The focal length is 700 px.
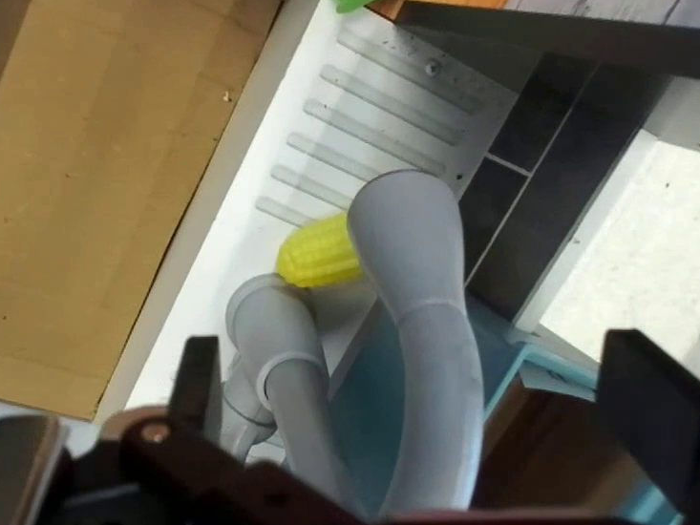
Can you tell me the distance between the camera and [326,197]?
37.6 centimetres

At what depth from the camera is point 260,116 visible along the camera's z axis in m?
0.362

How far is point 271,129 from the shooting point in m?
0.356

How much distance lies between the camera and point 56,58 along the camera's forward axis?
39.9 cm

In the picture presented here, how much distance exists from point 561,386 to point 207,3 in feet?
0.987

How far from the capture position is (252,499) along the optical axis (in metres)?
0.086

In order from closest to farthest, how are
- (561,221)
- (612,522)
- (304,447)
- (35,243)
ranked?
1. (612,522)
2. (304,447)
3. (561,221)
4. (35,243)

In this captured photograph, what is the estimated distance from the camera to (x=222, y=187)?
1.242 feet

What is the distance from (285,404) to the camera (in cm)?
30.4

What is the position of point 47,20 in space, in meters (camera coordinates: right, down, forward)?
(-0.172, -0.138, 0.390)

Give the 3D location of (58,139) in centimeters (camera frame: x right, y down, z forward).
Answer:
(-17.7, -7.5, 41.5)

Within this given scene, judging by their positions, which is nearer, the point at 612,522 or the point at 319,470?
the point at 612,522

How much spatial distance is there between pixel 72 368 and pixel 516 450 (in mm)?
304

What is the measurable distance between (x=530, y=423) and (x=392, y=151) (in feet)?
0.508

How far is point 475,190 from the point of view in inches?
15.27

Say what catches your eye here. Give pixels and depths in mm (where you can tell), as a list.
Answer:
- corn (319, 252): 356 mm
- nozzle (413, 252)

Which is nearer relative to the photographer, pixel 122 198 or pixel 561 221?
pixel 561 221

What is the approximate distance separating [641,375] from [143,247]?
0.367 meters
